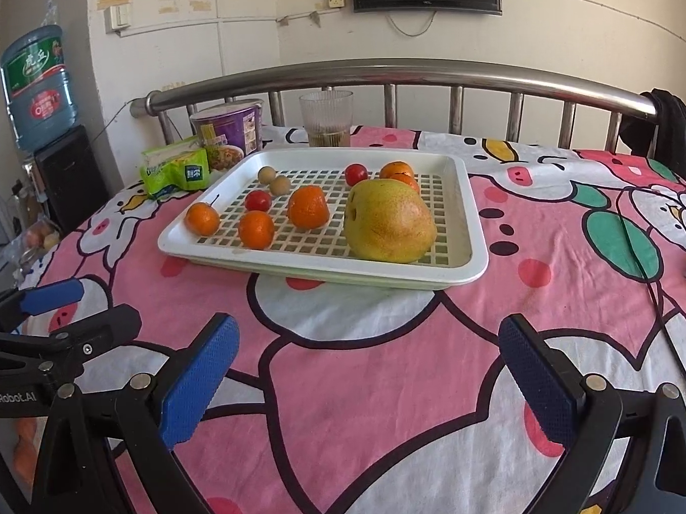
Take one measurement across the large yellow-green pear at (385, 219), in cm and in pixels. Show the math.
True span: about 6.9 cm
Edge pixels: (345, 237), (425, 202)
Span in the image = sqrt((425 - 345)^2 + (237 - 202)^2) = 87 px
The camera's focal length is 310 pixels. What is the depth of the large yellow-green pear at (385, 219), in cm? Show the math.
Depth = focal length * true span / span in the image = 310 * 6.9 / 87 = 24.6 cm
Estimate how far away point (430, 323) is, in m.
0.227
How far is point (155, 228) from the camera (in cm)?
34.8
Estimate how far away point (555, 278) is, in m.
0.252
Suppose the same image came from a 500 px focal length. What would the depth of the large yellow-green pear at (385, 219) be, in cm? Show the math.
Depth = focal length * true span / span in the image = 500 * 6.9 / 87 = 39.7 cm
